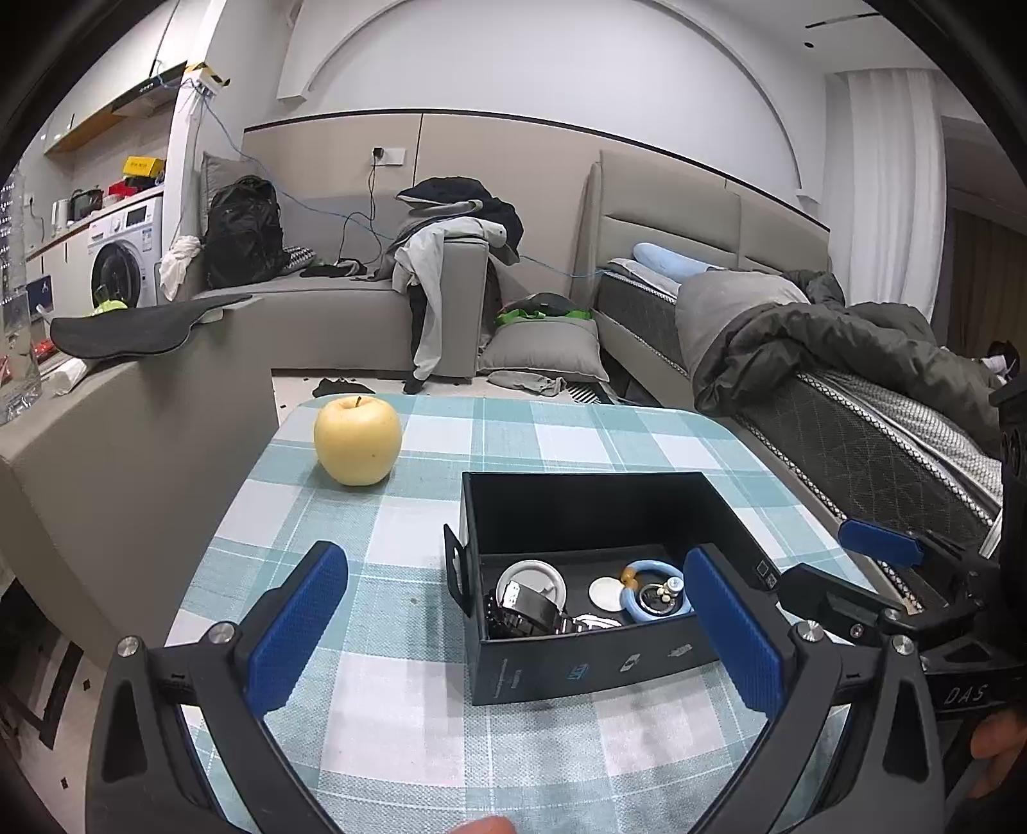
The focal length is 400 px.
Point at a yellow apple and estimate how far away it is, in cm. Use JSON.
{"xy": [358, 440], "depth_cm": 28.5}
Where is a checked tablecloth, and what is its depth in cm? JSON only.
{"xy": [398, 559], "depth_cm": 26.0}
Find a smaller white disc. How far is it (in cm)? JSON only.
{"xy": [605, 591], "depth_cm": 25.1}
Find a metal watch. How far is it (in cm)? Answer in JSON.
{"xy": [527, 607], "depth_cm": 19.6}
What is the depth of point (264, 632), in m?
0.06
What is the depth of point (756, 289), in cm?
82.0
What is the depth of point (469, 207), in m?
1.21
